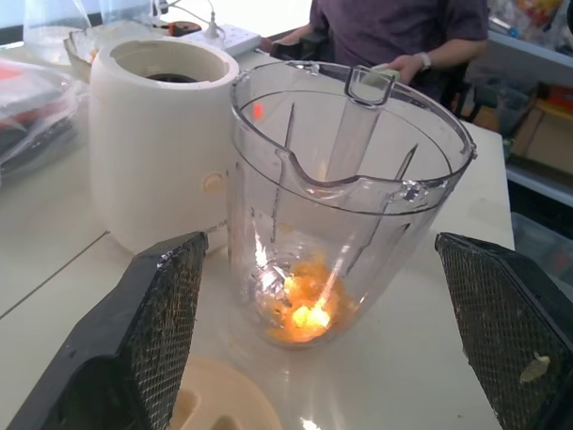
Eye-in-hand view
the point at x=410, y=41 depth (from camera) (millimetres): 973
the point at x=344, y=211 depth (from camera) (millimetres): 157
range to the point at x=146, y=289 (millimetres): 66
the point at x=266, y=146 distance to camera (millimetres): 157
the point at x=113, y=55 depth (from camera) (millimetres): 262
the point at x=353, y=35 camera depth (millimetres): 1003
